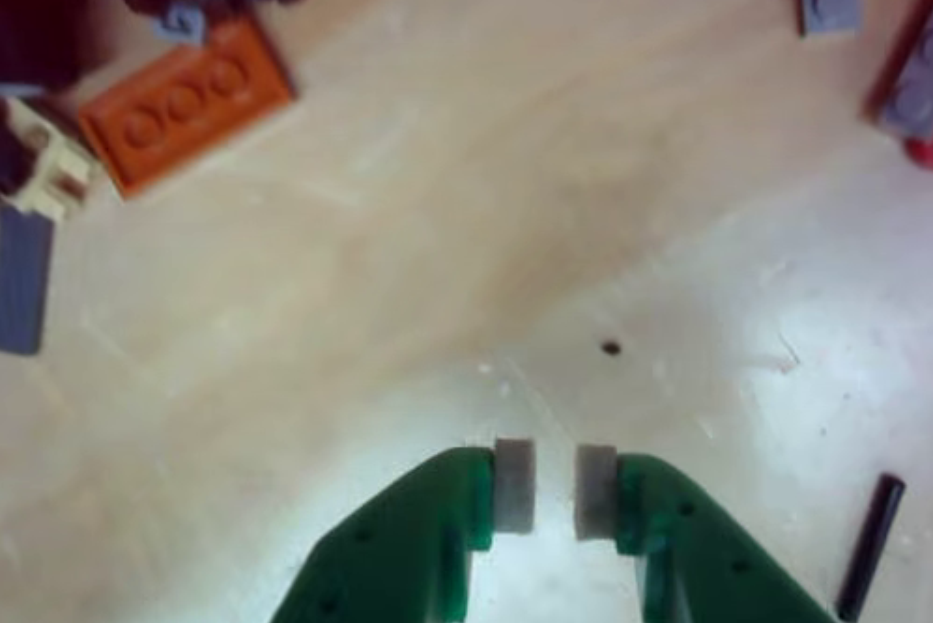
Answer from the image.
width of the orange plate in scene (cm):
2.9
depth of the orange plate (cm):
18.6
the orange plate near column 189, row 103 ↔ the thin black rod near column 870, row 547 distance (cm):
22.9
the orange plate len (cm):
5.9
